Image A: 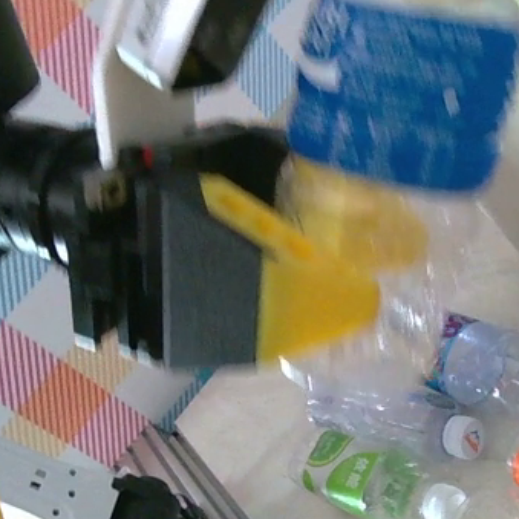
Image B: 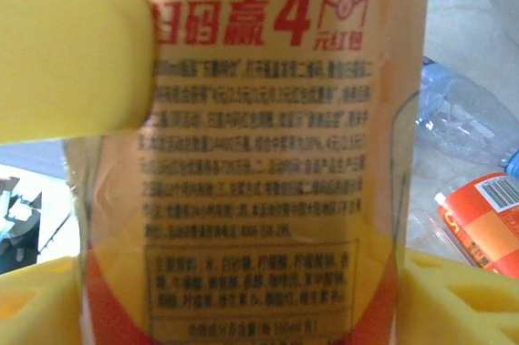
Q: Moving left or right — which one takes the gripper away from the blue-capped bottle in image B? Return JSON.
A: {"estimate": "left"}
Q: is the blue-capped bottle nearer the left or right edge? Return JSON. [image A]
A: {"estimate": "right"}
